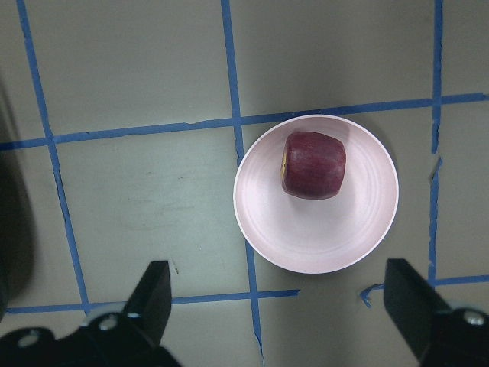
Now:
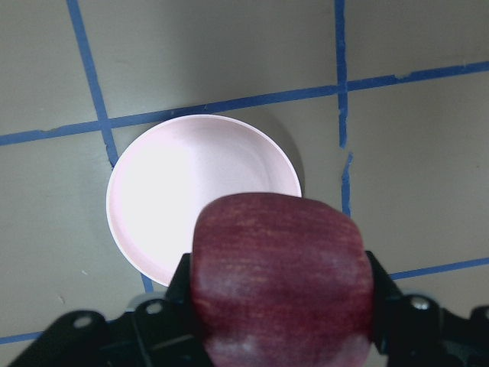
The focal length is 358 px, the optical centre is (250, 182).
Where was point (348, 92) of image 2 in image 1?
[442, 105]
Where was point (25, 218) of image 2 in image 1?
[161, 195]
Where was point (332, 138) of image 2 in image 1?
[425, 143]
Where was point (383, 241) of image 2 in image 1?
[466, 243]
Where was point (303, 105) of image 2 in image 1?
[402, 114]
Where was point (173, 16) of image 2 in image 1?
[303, 39]
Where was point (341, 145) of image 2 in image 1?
[433, 151]
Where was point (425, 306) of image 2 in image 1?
on the gripper
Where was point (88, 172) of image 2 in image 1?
[217, 160]
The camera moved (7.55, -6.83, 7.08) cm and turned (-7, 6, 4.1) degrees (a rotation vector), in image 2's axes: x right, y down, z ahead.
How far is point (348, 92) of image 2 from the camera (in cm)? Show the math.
In image 1: (442, 105)
Lens distortion: small
Corrected for the turn = (442, 105) rotated by (7, -6, -4.1) degrees = (395, 51)
Parallax in x = 395 - 348 = 47 px
Pixels from centre = 395 - 250 = 145 px
Depth = (focal length · move right - pixels from centre · move ahead) / parallax = (358 · 7.55 - 145 · 7.08) / 47 = (2702.9 - 1026.6) / 47 = 1676.3 / 47 = 35.7 cm
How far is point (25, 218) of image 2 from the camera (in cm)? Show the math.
In image 1: (161, 195)
Lens distortion: small
Corrected for the turn = (161, 195) rotated by (7, -6, -4.1) degrees = (119, 159)
Parallax in x = 119 - 25 = 94 px
Pixels from centre = 119 - 250 = -131 px
Depth = (focal length · move right - pixels from centre · move ahead) / parallax = (358 · 7.55 - (-131) · 7.08) / 94 = (2702.9 - (-927.48)) / 94 = 3630.38 / 94 = 38.6 cm
